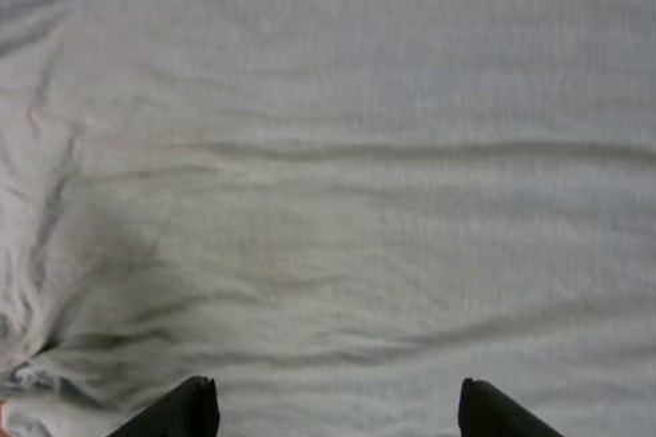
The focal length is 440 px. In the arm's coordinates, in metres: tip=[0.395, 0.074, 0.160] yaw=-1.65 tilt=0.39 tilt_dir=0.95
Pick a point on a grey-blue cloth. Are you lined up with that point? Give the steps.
Grey-blue cloth: at (334, 202)
Going straight down, the gripper lands at: (437, 238)
Gap right in the image: about -0.065 m
Gap up in the image: about 0.017 m
Image right, in the arm's axes = (cos(yaw), sin(yaw)) = (cos(-1.65), sin(-1.65)) = (-0.079, -0.997)
Image up, in the arm's axes = (-sin(yaw), cos(yaw)) = (0.997, -0.079)
Move = gap right * image right + gap up * image up = -0.065 * (-0.079, -0.997) + 0.017 * (0.997, -0.079) = (0.022, 0.063) m
Target = tip + move = (0.395, 0.074) + (0.022, 0.063) = (0.417, 0.137) m
Distance to move = sqrt(0.022^2 + 0.063^2) = 0.067 m
Lined up (within 0.02 m)? 0.067 >= 0.02, so no
